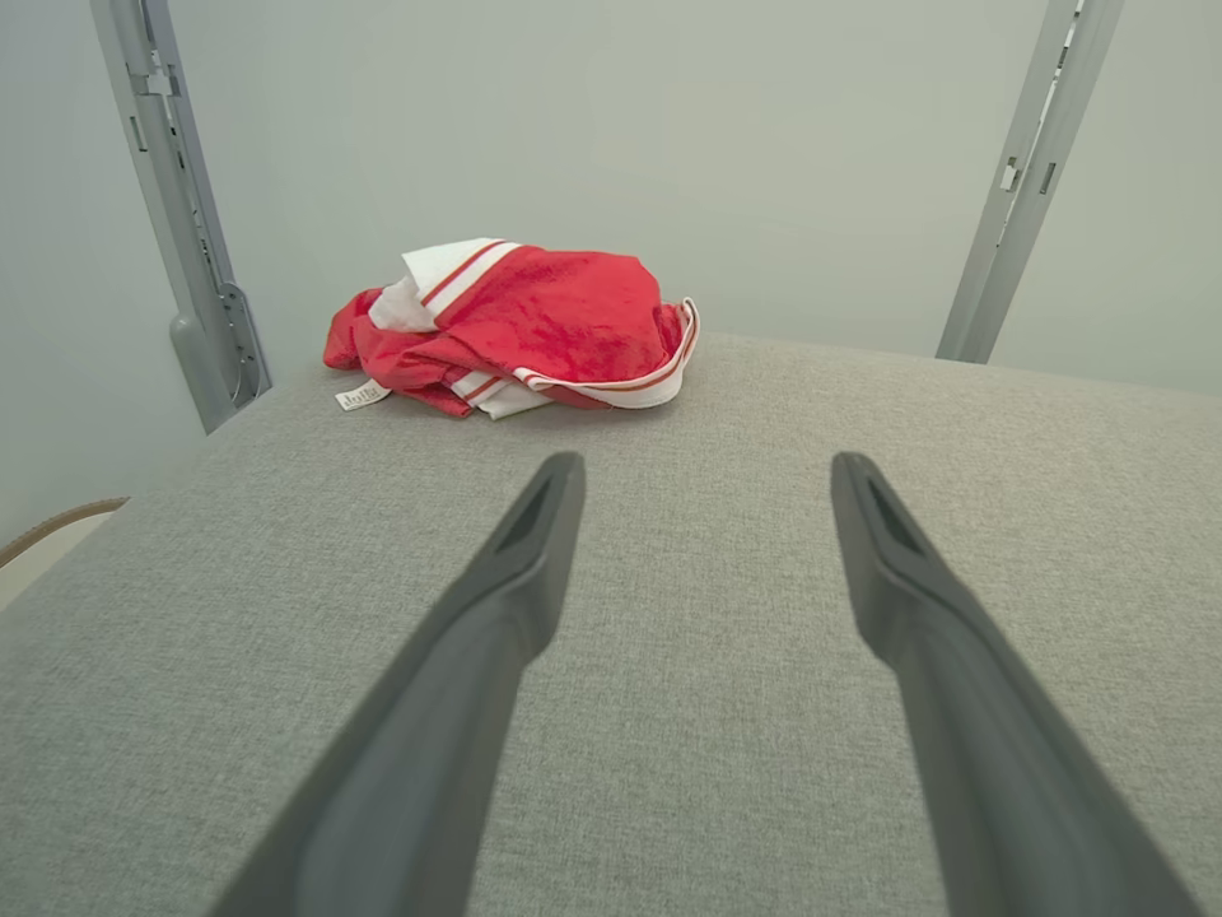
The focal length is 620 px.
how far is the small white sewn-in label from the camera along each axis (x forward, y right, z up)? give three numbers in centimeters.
(38.6, -20.2, 2.6)
